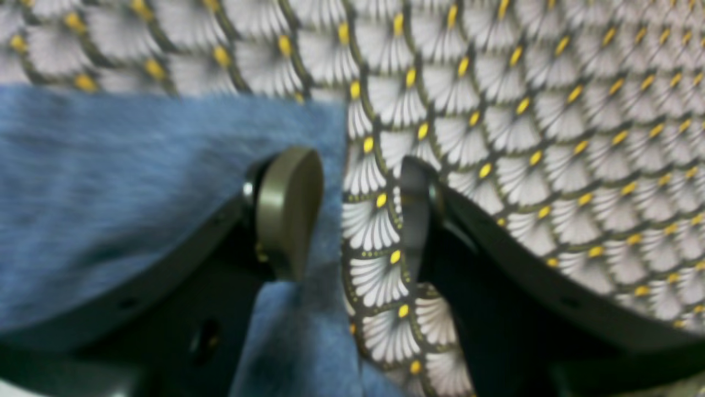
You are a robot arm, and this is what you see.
From where the picture was taken, the point at (466, 274) is about 77 millimeters away.
The camera's distance to the point at (158, 134) comes out to 124 millimeters.
The point at (158, 134) and the point at (356, 340) are 122 millimeters apart.
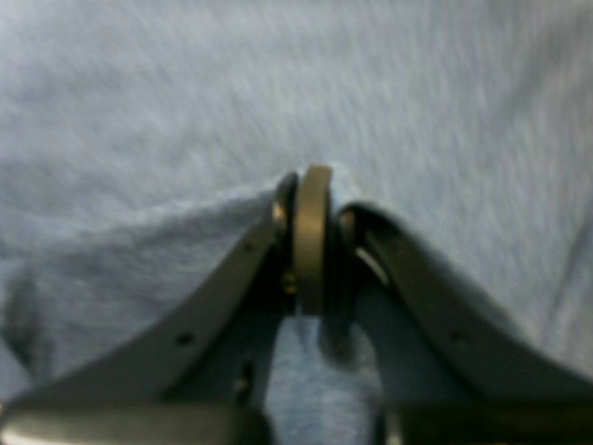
From where the picture was taken, the point at (485, 190) is about 151 millimeters away.
The camera's distance to the point at (400, 285) comes out to 70 millimeters.
The point at (428, 307) and the point at (176, 23) are 185 millimeters apart.
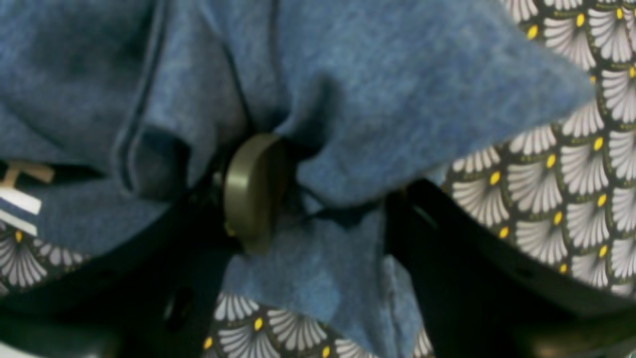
From where the picture was taken, the point at (633, 135) is about 127 millimeters away.
The camera's distance to the point at (34, 247) comes out to 120 millimeters.
The point at (270, 332) and the point at (579, 19) are 199 millimeters apart.
